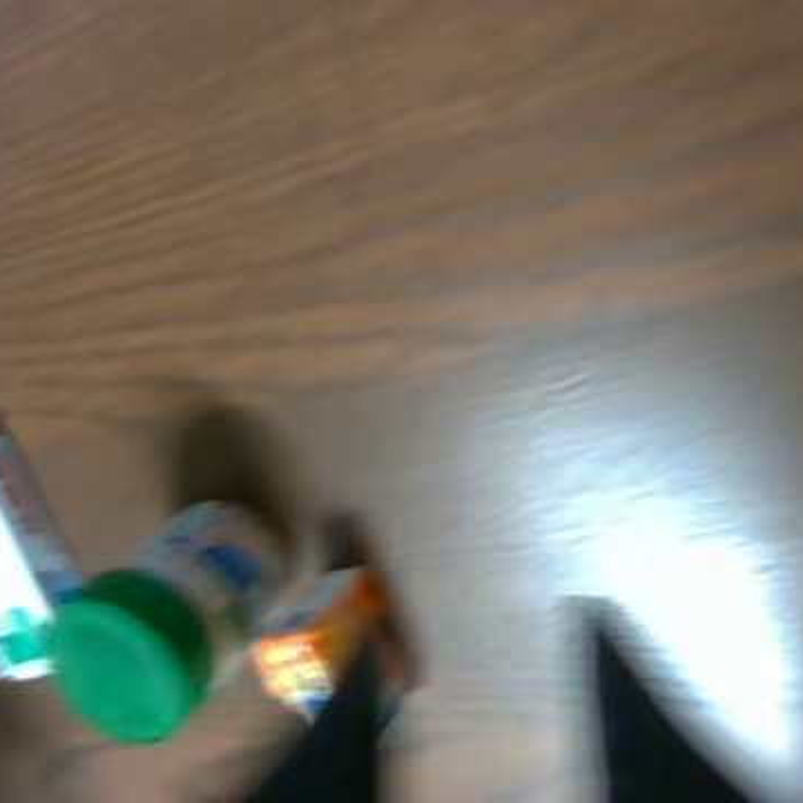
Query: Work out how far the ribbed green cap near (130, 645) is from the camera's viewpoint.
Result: Approx. 26.4 centimetres.
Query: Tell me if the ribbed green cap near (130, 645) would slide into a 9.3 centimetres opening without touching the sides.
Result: Yes.
